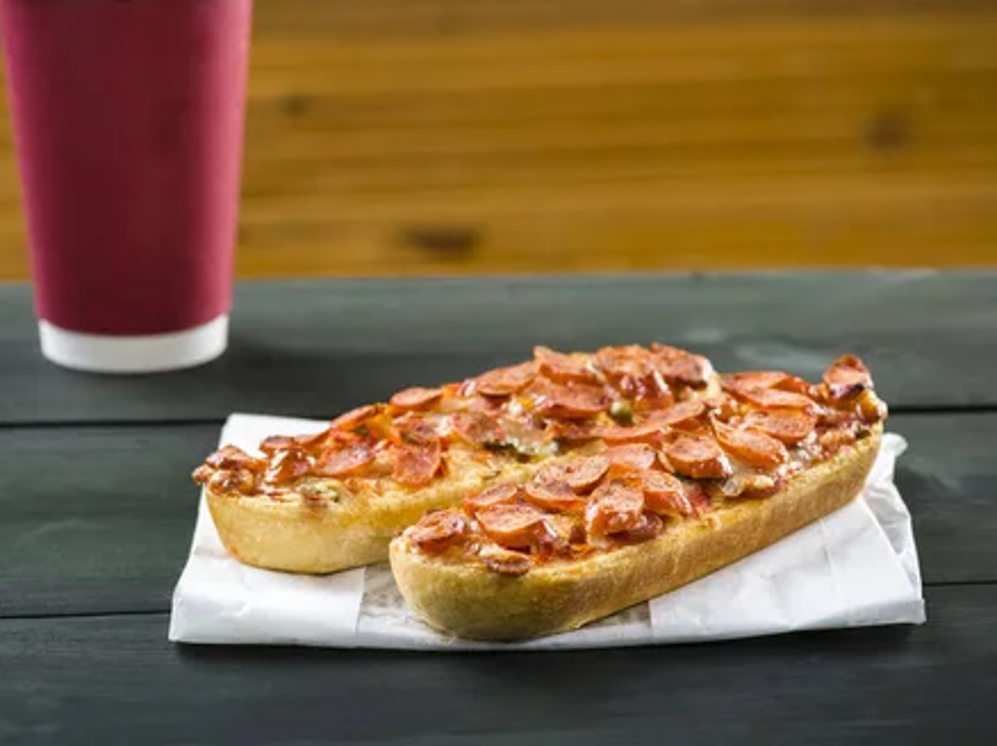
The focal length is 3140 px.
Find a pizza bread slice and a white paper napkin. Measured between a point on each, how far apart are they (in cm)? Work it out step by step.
Pizza bread slice: pixel (435, 451), depth ≈ 90.0 cm
White paper napkin: pixel (695, 612), depth ≈ 85.4 cm
Difference across the image ≈ 8.2 cm
Depth difference = 90.0 - 85.4 = 4.6 cm
Distance = √(difference across the image² + depth difference²) = √(8.2² + 4.6²) = 9.4 cm
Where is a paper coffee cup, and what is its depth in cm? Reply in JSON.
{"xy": [128, 114], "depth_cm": 104.4}
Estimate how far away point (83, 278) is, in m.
1.069
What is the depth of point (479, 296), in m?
1.133
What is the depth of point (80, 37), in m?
1.031
